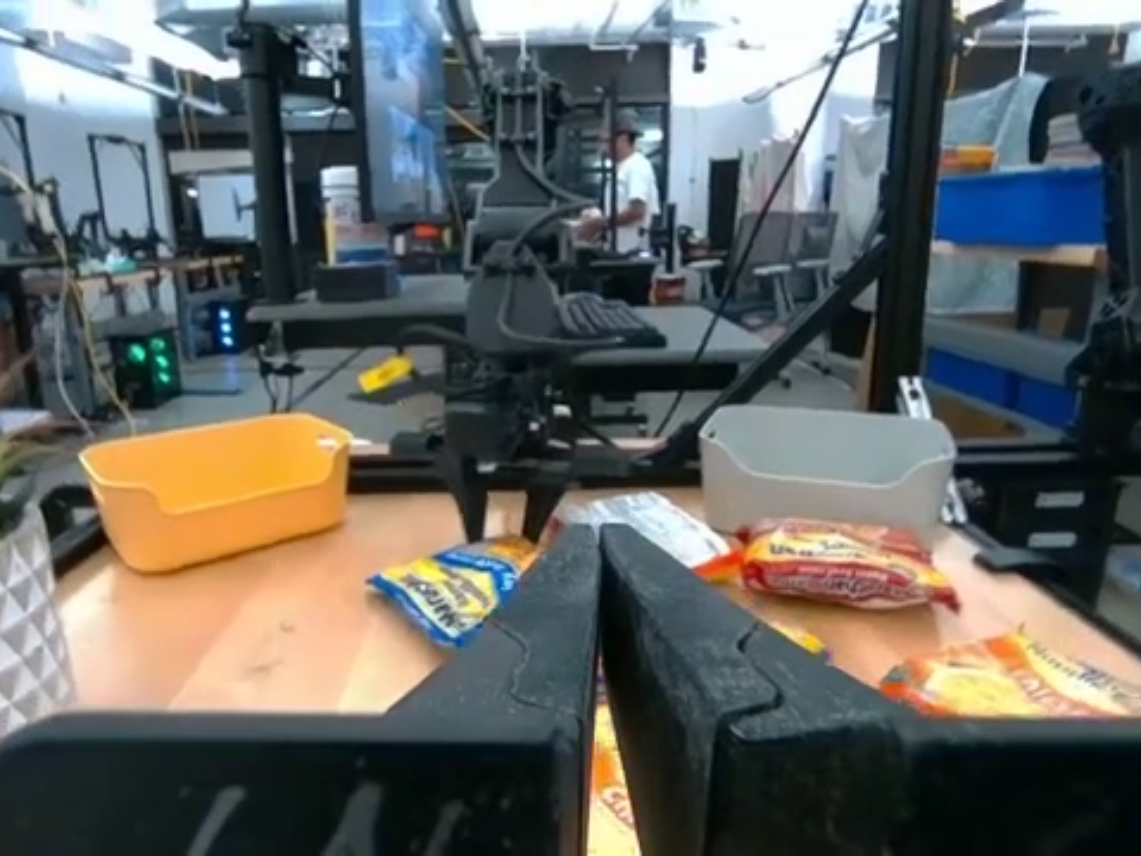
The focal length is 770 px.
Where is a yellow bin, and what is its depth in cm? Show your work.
Location: (205, 514)
Edges: (102, 512), (348, 471)
Size in pixels = √((348 - 102)² + (512 - 471)²) = 249 px
Physical size ≈ 18.8 cm
Depth = focal length × physical size / size in pixels = 770 × 18.8 / 249 = 58.1 cm
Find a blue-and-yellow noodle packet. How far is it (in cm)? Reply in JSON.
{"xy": [450, 586], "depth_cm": 51.3}
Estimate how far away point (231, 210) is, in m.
5.352
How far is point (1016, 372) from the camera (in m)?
2.490
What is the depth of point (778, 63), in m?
5.196
